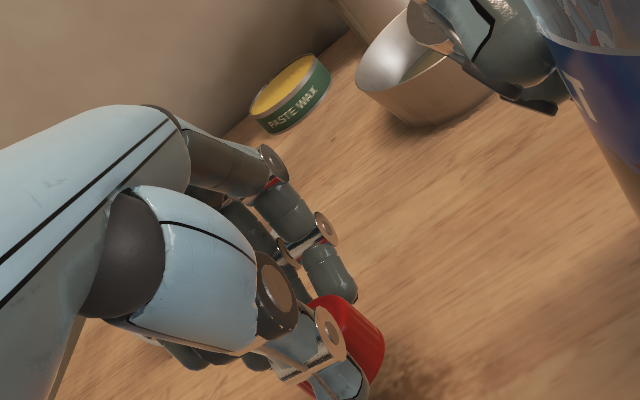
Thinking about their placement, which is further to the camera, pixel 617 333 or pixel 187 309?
pixel 617 333

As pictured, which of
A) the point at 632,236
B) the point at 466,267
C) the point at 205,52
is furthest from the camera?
the point at 205,52

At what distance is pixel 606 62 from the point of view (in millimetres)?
74

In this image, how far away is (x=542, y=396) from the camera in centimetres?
20.2

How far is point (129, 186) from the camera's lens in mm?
110

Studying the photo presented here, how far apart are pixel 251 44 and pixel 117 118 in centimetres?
55.4

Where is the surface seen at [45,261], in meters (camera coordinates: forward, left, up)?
(0.077, 0.038, -0.009)

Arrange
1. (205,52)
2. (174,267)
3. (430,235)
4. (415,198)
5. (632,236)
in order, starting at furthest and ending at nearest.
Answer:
1. (205,52)
2. (415,198)
3. (430,235)
4. (632,236)
5. (174,267)

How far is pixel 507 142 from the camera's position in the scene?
313mm

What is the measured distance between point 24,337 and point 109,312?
1.45 inches

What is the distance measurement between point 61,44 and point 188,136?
56.8 cm

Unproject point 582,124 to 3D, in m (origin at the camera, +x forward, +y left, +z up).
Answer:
(0.282, -0.133, 0.038)

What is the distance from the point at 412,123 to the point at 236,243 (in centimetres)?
28.4

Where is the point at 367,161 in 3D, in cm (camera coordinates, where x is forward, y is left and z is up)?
(40.8, -3.5, 2.8)

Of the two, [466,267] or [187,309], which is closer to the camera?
[187,309]

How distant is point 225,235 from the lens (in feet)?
0.39

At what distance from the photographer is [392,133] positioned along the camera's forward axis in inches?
16.16

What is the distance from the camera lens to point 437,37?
0.12m

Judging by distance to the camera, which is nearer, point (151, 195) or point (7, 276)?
point (7, 276)

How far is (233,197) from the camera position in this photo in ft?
0.71

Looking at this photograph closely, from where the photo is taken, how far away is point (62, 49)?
641 millimetres

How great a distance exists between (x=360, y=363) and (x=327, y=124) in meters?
0.34

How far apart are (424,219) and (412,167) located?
5.5cm
